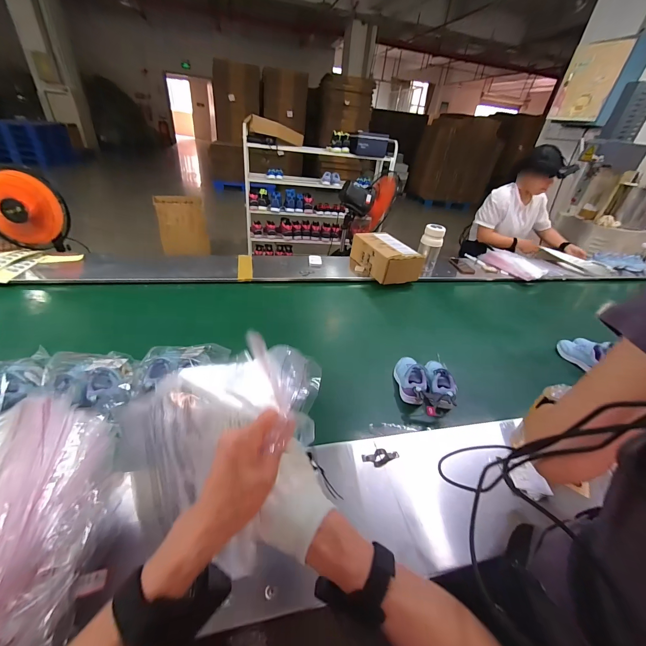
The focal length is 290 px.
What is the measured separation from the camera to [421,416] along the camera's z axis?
729 millimetres

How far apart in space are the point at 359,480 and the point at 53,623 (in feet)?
1.40

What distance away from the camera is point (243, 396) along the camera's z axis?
1.221 ft

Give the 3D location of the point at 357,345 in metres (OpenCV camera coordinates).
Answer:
(0.147, 0.098, 1.260)

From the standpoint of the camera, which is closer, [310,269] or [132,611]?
[132,611]

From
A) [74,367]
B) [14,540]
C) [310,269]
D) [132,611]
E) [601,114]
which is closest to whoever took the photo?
[132,611]

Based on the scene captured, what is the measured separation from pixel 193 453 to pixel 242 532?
112 millimetres

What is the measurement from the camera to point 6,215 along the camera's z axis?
1092 millimetres

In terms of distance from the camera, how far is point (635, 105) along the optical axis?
54.66 inches

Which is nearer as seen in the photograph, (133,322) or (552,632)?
(552,632)

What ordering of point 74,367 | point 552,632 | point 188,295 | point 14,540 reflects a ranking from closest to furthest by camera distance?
point 14,540 → point 552,632 → point 74,367 → point 188,295

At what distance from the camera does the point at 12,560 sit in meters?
0.27

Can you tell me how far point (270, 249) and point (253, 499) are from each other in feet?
7.85

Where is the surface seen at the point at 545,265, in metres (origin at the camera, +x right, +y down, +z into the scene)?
(1.208, -0.310, 1.585)

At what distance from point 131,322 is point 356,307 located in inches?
32.84

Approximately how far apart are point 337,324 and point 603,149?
164.7cm

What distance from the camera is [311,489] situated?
33.6cm

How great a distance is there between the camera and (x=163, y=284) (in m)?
1.08

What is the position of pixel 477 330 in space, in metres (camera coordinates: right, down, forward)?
(0.545, 0.025, 1.034)

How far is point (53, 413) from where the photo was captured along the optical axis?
401 millimetres

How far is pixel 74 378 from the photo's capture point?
622mm

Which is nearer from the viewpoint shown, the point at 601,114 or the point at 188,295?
the point at 188,295

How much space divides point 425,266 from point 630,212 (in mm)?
1377
